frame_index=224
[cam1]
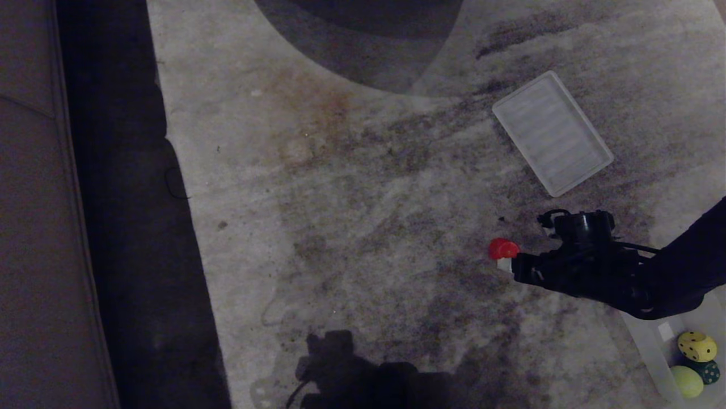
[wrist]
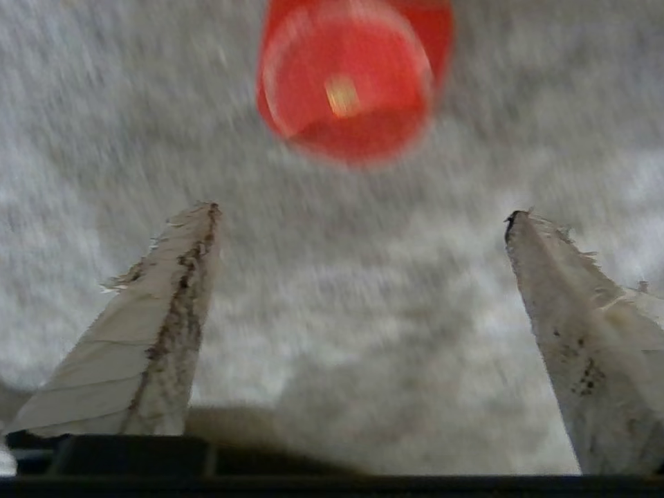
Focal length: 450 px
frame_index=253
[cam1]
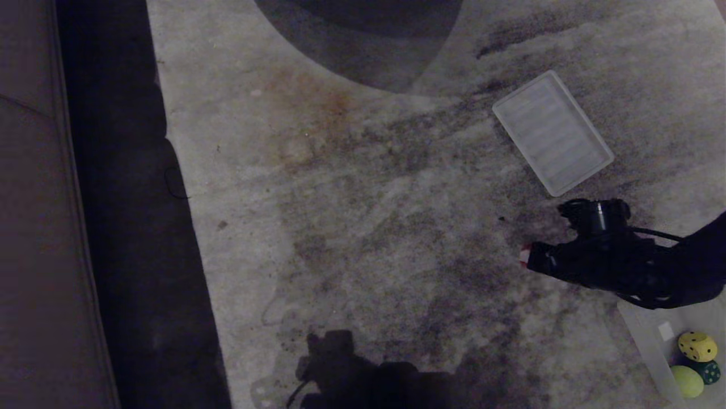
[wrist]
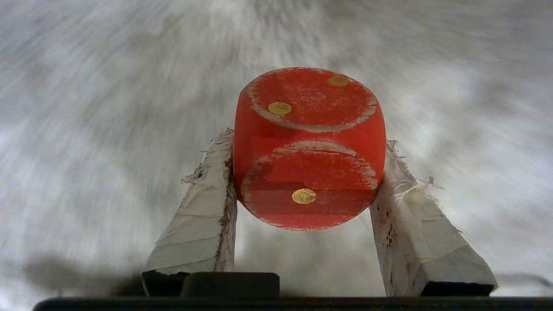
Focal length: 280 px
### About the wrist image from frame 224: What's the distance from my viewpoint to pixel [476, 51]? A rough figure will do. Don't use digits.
Sixteen centimetres.

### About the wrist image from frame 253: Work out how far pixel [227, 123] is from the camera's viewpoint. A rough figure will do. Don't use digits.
Twenty-three centimetres.

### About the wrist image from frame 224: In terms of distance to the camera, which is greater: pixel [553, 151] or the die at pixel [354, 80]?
Pixel [553, 151].

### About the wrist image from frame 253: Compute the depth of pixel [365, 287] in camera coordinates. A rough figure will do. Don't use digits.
Forty-four centimetres.

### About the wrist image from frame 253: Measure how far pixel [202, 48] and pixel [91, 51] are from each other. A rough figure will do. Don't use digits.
Eight centimetres.

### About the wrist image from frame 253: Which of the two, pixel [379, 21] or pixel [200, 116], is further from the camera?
Pixel [200, 116].

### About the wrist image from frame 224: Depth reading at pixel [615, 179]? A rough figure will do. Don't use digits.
Nineteen centimetres.

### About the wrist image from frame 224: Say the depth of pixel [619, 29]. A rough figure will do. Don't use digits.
Fifteen centimetres.

